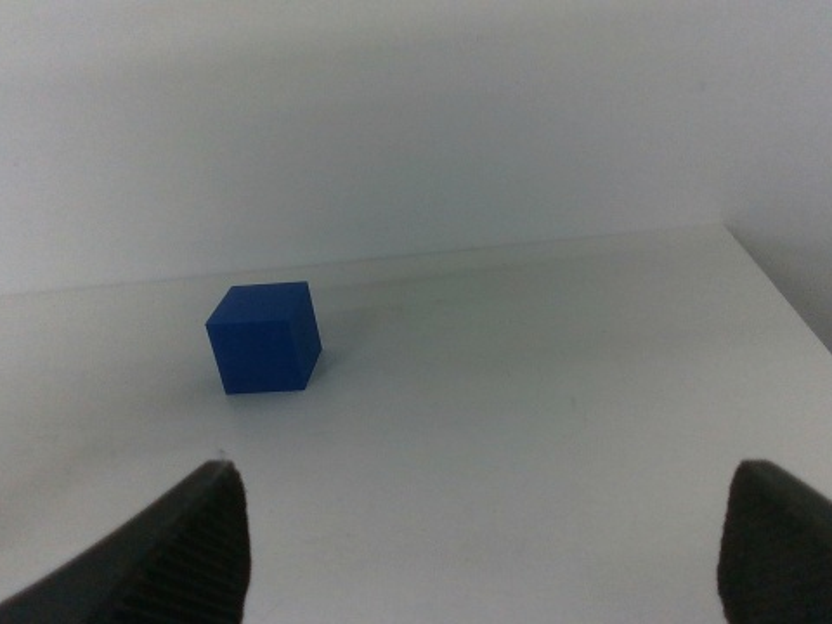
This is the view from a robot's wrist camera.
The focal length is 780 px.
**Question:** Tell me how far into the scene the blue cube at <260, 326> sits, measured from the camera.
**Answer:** 46.3 cm

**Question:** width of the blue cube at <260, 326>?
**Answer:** 6.8 cm

